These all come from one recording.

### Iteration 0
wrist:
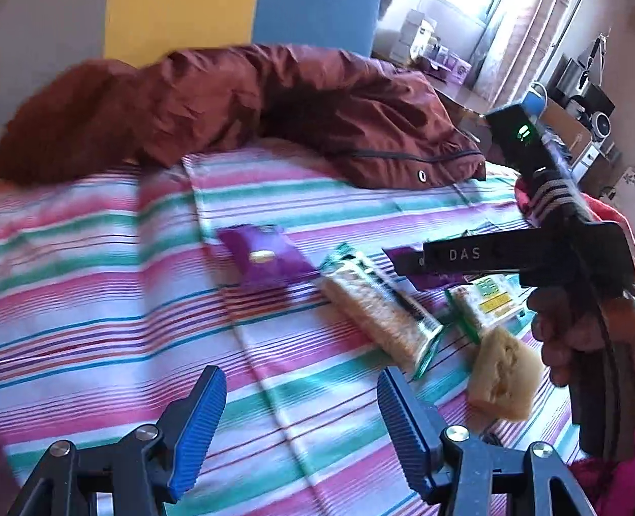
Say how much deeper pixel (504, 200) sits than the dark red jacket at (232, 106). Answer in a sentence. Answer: The additional distance from the camera to pixel (504, 200), beyond the dark red jacket at (232, 106), is 19.2 centimeters.
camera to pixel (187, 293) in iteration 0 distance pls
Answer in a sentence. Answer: Judging by eye, pixel (187, 293) in iteration 0 is 19.7 centimeters from the camera.
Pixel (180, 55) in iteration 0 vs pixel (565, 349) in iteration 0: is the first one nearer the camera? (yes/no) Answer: no

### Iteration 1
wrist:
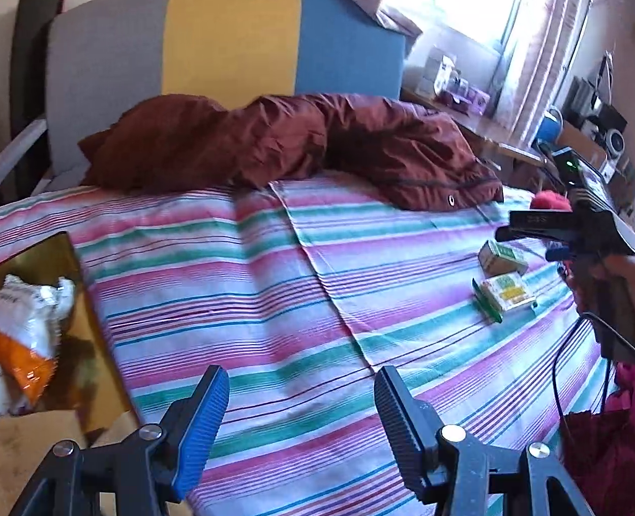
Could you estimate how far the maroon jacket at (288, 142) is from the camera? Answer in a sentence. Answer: The range from the camera to the maroon jacket at (288, 142) is 35.6 centimeters.
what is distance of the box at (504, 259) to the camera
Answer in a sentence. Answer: The box at (504, 259) is at a depth of 36.6 centimeters.
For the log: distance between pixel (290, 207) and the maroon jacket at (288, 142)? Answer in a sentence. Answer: Pixel (290, 207) and the maroon jacket at (288, 142) sit about 8.0 centimeters from each other.
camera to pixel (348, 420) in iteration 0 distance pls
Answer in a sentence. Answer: Pixel (348, 420) in iteration 0 lies at roughly 17.1 centimeters from the camera.
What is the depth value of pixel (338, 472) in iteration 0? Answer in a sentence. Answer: Pixel (338, 472) in iteration 0 sits 14.7 centimeters from the camera.
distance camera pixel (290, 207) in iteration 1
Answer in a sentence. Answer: Pixel (290, 207) in iteration 1 is at a depth of 36.8 centimeters.
